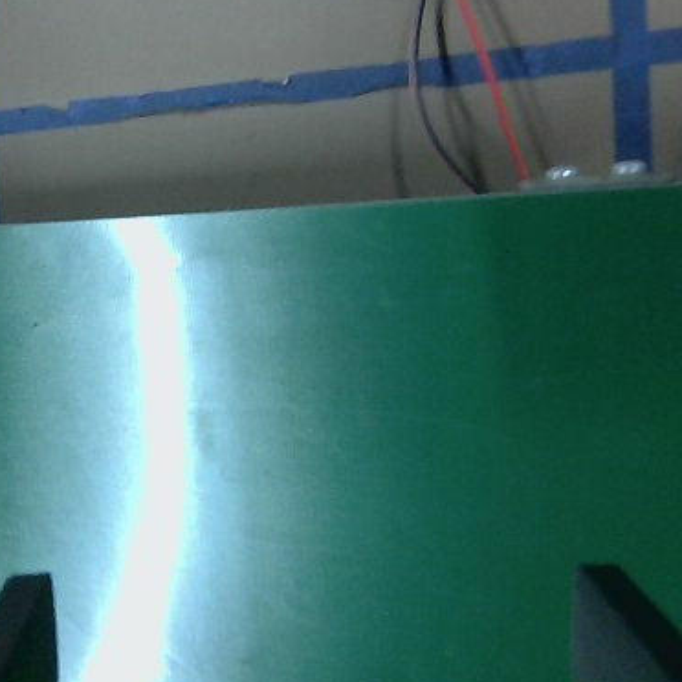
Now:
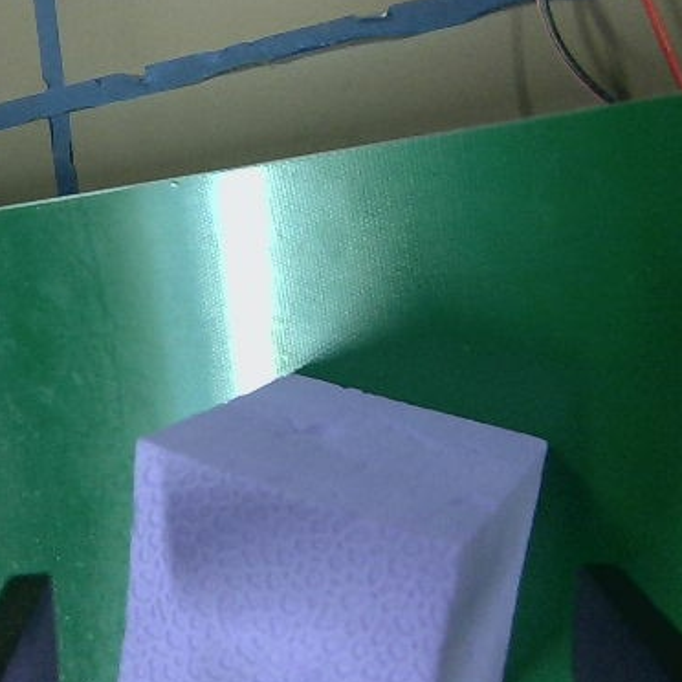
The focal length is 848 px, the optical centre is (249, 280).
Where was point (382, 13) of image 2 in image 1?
[283, 80]
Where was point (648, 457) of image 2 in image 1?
[469, 477]
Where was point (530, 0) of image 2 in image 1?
[407, 85]
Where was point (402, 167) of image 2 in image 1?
[291, 232]
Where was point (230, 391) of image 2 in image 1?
[136, 408]
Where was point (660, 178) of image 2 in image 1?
[489, 261]
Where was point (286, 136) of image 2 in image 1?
[195, 178]
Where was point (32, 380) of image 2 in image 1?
out of view
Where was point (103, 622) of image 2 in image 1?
hidden
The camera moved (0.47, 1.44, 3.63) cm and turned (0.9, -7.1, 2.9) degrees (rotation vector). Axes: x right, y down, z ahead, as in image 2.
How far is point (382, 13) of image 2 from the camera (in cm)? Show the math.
Match in image 1: (283, 80)
Lens distortion: small
Corrected for the turn = (283, 80) rotated by (-0.9, 7.1, -2.9) degrees = (379, 88)
Shift in y = 88 - 13 = 75 px
Pixels from centre = 88 - 280 = -192 px
Depth = (focal length * move down - pixels from centre * move ahead) / shift = (848 * 1.44 - (-192) * 3.63) / 75 = (1221.12 - (-696.96)) / 75 = 1918.08 / 75 = 25.6 cm
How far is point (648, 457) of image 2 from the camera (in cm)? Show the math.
Match in image 1: (469, 477)
Lens distortion: small
Corrected for the turn = (469, 477) rotated by (-0.9, 7.1, -2.9) degrees = (597, 485)
Shift in x = 597 - 648 = -51 px
Pixels from centre = 597 - 249 = 348 px
Depth = (focal length * move right - pixels from centre * move ahead) / shift = (848 * 0.47 - 348 * 3.63) / (-51) = (398.56 - 1263.24) / (-51) = -864.68 / (-51) = 17.0 cm
